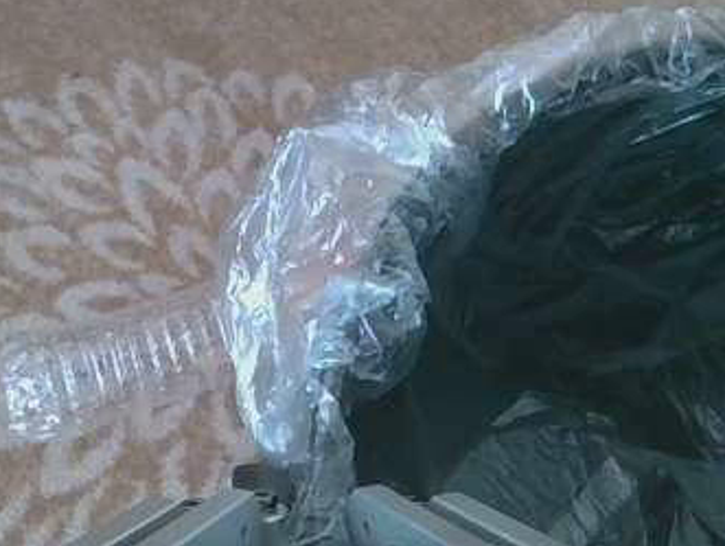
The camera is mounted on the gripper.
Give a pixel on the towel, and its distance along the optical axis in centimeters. I don't see any towel in this image.
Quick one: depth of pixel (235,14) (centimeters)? Around 72.3 centimetres.
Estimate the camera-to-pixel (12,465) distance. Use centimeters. Approximately 46.6 centimetres.
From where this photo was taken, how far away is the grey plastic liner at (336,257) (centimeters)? 17.3 centimetres, roughly.
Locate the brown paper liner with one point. This photo doesn't show any brown paper liner.
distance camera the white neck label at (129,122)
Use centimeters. I'd need a view that shows the white neck label, and this one doesn't.
